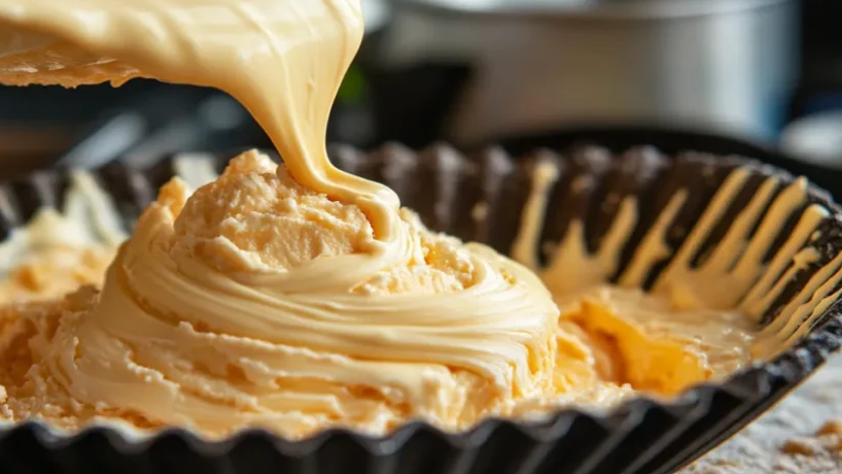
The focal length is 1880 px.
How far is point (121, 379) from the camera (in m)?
0.478
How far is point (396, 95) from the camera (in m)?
0.821
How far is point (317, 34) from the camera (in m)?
0.496
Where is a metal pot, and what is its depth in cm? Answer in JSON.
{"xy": [596, 36], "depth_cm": 78.0}
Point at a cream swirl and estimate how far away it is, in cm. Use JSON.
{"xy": [300, 317], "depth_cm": 47.9}
